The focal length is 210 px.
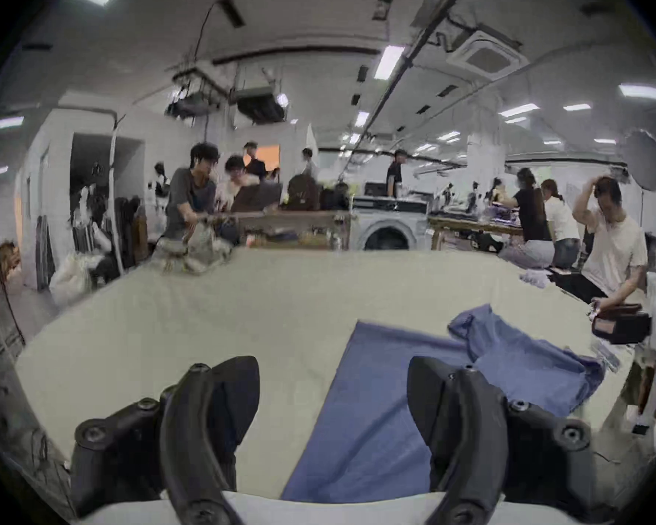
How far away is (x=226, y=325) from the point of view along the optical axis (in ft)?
1.384

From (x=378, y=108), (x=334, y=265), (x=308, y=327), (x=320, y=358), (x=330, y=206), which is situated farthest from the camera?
(x=378, y=108)

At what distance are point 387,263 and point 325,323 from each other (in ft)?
1.776

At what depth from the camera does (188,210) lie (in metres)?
1.324

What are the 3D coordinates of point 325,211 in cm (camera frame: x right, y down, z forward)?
(-2.0, -36.0, 146.2)

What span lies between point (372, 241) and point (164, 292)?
130.8 cm

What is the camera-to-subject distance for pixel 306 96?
6281mm

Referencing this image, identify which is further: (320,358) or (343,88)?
(343,88)

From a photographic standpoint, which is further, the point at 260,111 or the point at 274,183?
the point at 260,111

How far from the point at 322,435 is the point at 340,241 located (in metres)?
1.452

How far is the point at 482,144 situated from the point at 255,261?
713.2 centimetres

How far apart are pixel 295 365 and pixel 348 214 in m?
1.228

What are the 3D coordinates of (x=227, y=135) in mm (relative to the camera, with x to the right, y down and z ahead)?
(-2921, -3699, 4983)

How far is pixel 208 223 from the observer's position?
1.418 m

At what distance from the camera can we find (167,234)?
1401mm

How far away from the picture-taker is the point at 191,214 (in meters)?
1.324

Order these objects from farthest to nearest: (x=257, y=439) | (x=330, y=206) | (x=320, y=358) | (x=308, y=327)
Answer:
(x=330, y=206) → (x=308, y=327) → (x=320, y=358) → (x=257, y=439)

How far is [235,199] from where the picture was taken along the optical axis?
1.321 m

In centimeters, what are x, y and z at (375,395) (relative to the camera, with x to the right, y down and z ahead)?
(6.9, 19.5, 26.5)

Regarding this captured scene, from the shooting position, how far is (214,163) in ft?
4.709

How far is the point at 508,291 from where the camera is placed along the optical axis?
0.600 m

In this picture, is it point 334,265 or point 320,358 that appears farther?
point 334,265

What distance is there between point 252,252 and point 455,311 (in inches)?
36.13
